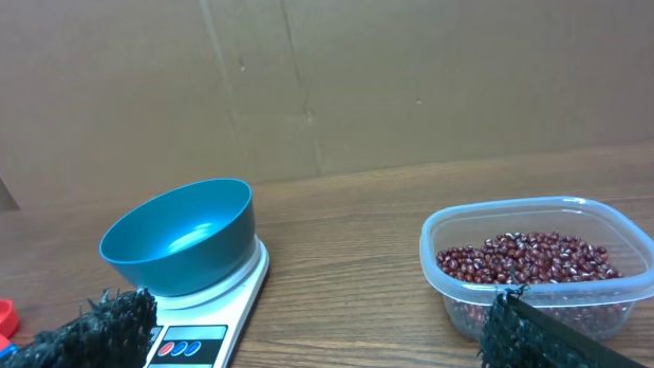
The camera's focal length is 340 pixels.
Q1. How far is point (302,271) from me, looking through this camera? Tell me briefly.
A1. Point (302,271) has a depth from the camera of 41.0 cm.

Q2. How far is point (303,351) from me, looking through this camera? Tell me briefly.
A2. Point (303,351) has a depth from the camera of 30.7 cm.

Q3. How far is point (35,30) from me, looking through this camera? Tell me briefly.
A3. Point (35,30) has a depth from the camera of 64.1 cm.

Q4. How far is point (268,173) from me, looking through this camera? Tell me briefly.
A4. Point (268,173) has a depth from the camera of 68.0 cm.

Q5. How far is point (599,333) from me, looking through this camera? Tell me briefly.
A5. Point (599,333) has a depth from the camera of 24.6 cm.

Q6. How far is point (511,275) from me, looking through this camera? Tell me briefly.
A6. Point (511,275) has a depth from the camera of 26.8 cm.

